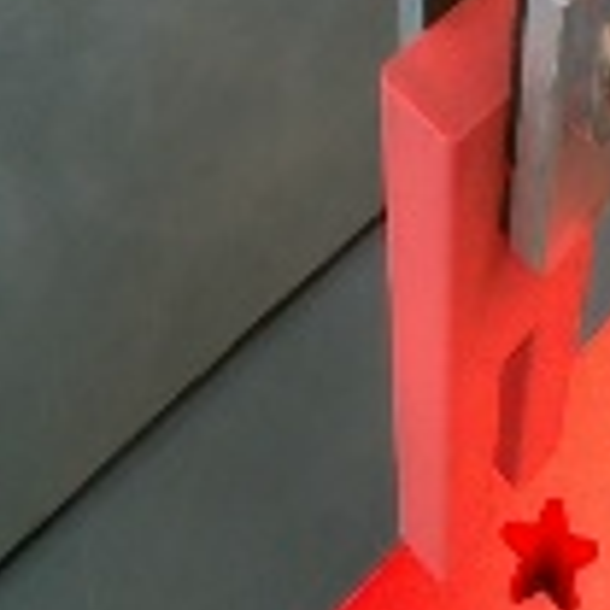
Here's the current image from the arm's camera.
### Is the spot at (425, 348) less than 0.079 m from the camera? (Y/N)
N

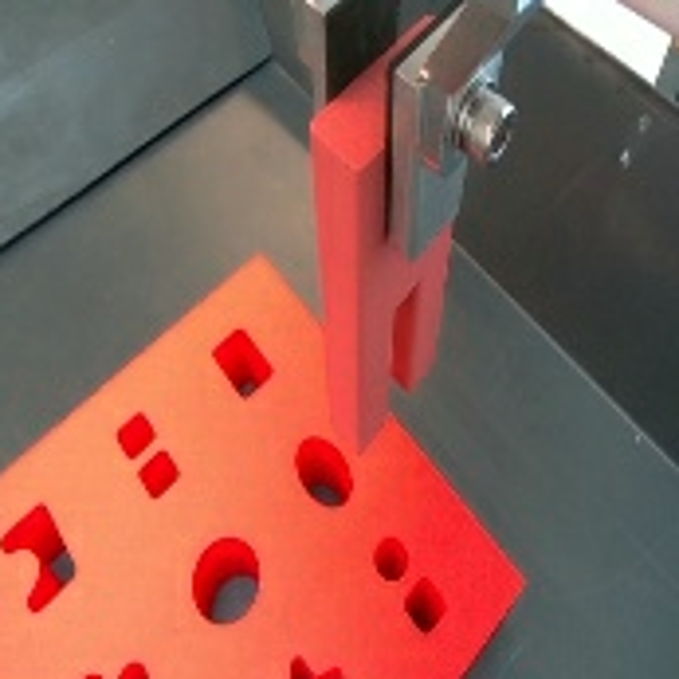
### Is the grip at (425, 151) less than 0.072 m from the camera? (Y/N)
N

